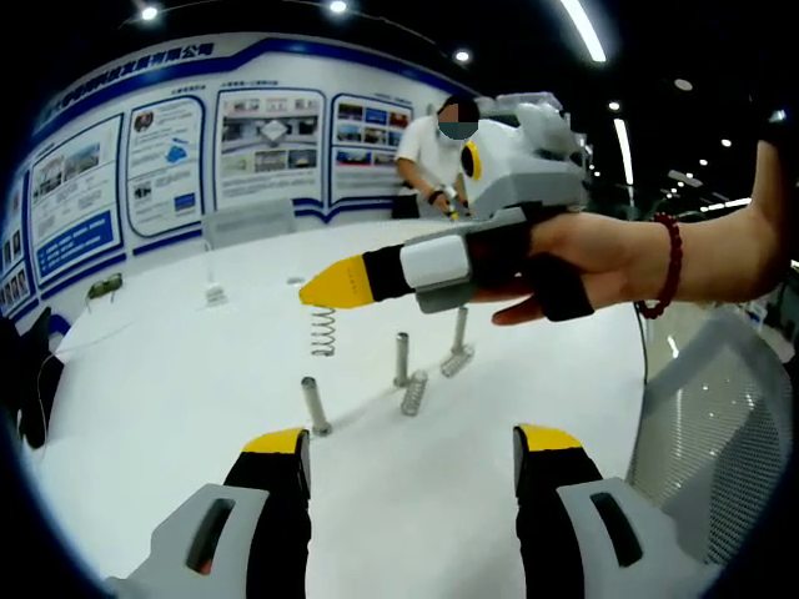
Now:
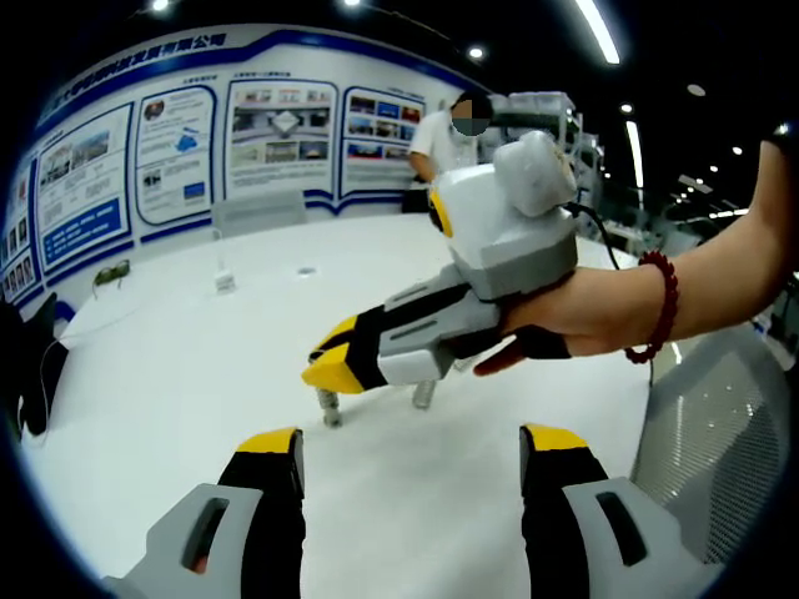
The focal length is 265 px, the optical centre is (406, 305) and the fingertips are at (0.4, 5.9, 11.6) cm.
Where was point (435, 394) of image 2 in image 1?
[424, 400]
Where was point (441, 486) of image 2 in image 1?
[435, 490]
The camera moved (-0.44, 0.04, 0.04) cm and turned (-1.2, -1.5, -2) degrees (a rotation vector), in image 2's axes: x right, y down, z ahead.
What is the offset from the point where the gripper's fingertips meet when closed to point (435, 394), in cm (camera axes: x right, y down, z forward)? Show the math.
Same point in image 1: (424, 400)
Lens distortion: small
With the camera's turn undone = (424, 400) rotated by (1.2, 1.5, 2) degrees = (428, 395)
Parallax in x = 428 - 435 = -7 px, too small to triangulate
Estimated depth: about 24.3 cm
Right of the camera: about 2.8 cm
Down from the camera: about 8.5 cm
From the fingertips = (right, down, depth) - fingertips = (2.8, 8.5, 24.3) - (0.4, 5.9, 11.6) = (2.4, 2.6, 12.7) cm
Would closing now pinch that exact spot? no
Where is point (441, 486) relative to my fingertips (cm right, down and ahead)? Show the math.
Same point in image 1: (435, 490)
Lens distortion: too large to triangulate
Estimated depth: about 15.7 cm
Right of the camera: about 2.5 cm
Down from the camera: about 12.9 cm
From the fingertips = (right, down, depth) - fingertips = (2.5, 12.9, 15.7) - (0.4, 5.9, 11.6) = (2.1, 7.0, 4.1) cm
Would closing now pinch that exact spot? no
